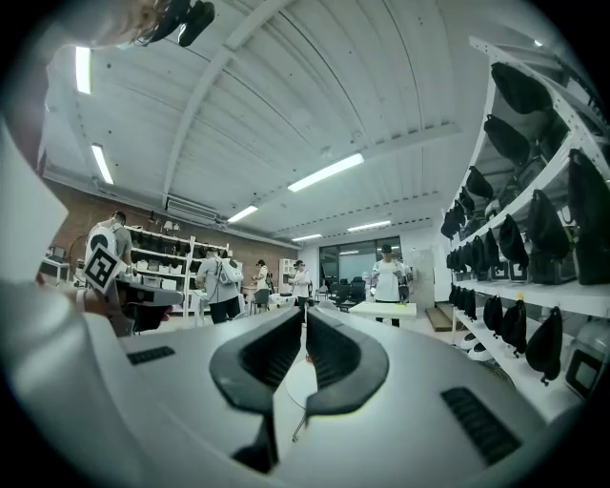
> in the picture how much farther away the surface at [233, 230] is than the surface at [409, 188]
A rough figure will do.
About 1.9 metres.
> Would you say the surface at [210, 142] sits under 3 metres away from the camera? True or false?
True.
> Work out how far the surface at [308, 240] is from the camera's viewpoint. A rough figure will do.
About 5.4 metres.
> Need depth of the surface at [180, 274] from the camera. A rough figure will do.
About 2.8 metres.
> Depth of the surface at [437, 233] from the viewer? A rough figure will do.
About 3.6 metres.
